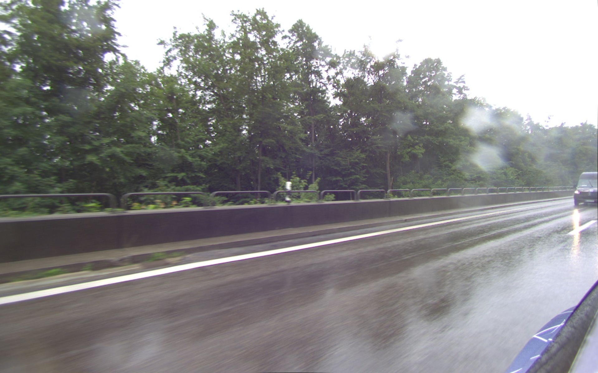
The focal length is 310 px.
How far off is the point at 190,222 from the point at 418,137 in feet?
124

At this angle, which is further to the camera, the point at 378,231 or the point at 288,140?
the point at 288,140

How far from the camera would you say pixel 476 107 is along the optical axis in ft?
166

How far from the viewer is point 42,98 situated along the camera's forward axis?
16040 millimetres

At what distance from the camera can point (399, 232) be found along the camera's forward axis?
9387mm

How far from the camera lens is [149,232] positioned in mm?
6739

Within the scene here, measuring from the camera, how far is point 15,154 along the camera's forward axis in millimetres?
13954

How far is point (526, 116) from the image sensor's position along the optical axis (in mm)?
58411

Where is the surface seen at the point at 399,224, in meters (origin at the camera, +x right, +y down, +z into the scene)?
(3.80, 1.47, 11.29)

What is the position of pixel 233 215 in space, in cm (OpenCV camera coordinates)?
(-163, 84, 811)

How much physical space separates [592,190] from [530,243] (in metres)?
22.8

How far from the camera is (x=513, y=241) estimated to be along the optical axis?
8.14m

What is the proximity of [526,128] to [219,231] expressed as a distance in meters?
72.9

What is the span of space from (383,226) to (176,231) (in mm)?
6857

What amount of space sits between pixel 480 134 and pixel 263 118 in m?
37.8

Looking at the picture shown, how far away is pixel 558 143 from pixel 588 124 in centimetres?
2616

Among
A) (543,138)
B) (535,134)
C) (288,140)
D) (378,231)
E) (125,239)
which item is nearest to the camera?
(125,239)

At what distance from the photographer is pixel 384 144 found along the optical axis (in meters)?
34.1

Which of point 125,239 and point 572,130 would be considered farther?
point 572,130

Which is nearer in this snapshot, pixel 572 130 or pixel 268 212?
pixel 268 212

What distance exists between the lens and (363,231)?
392 inches

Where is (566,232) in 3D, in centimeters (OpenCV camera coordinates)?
(830, 148, 945)

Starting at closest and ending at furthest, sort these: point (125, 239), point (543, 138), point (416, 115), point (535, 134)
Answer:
1. point (125, 239)
2. point (416, 115)
3. point (535, 134)
4. point (543, 138)
